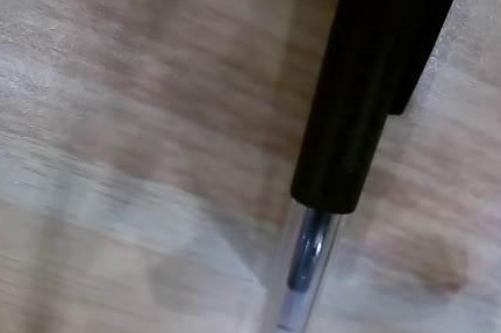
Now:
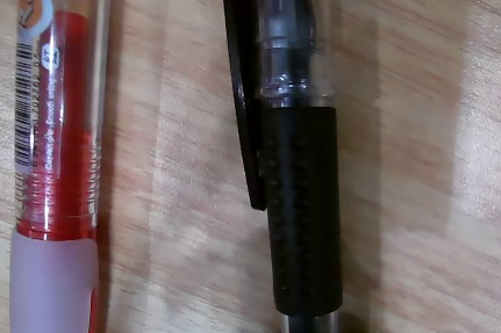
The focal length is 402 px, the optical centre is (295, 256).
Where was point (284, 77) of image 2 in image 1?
moved
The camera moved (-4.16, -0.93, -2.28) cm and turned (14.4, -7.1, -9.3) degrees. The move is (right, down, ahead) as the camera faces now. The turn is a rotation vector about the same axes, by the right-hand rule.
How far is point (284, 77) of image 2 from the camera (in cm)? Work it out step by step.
In image 1: it moved, so can't triangulate
Estimated depth ≈ 9.2 cm
